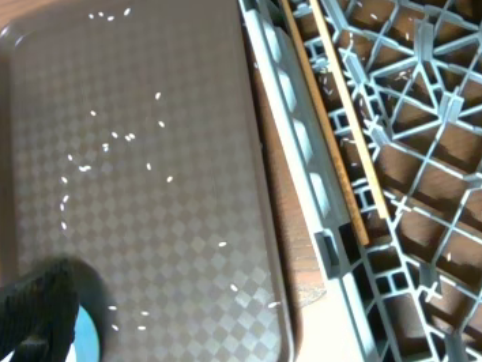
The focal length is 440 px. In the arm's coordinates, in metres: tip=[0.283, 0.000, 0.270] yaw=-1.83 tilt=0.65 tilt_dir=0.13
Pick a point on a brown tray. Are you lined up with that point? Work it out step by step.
Brown tray: at (127, 135)
Where the gripper would land, going straight down: (389, 231)
Gap right in the image ≈ -0.253 m
Gap up in the image ≈ 0.088 m
Image right, in the arm's axes = (cos(yaw), sin(yaw)) = (cos(-1.83), sin(-1.83)) = (-0.256, -0.967)
Image up, in the arm's axes = (-sin(yaw), cos(yaw)) = (0.967, -0.256)
Move = gap right * image right + gap up * image up = -0.253 * (-0.256, -0.967) + 0.088 * (0.967, -0.256) = (0.150, 0.222) m
Target = tip + move = (0.283, 0.000) + (0.150, 0.222) = (0.433, 0.222) m
Distance to move = sqrt(0.150^2 + 0.222^2) = 0.268 m
Lined up (within 0.02 m)? 0.268 >= 0.02, so no
